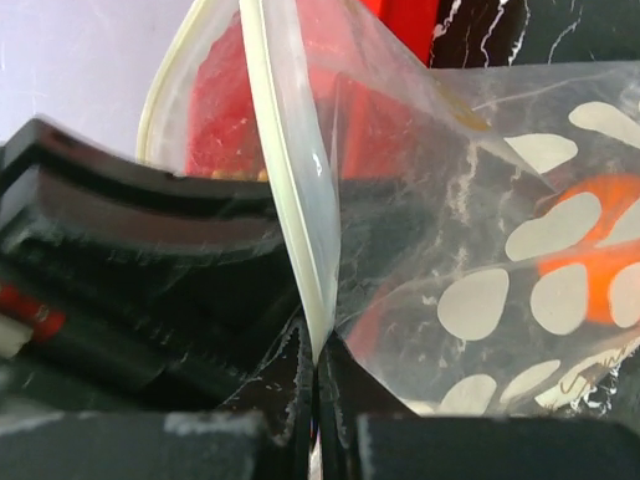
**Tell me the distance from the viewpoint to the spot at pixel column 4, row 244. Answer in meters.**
0.11 m

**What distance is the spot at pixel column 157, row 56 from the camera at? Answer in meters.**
0.64 m

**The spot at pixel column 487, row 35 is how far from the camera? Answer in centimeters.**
35 cm

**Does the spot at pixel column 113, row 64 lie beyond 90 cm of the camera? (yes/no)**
no

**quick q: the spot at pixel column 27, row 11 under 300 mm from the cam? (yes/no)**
no

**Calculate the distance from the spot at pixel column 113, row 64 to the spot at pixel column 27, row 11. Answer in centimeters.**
10 cm

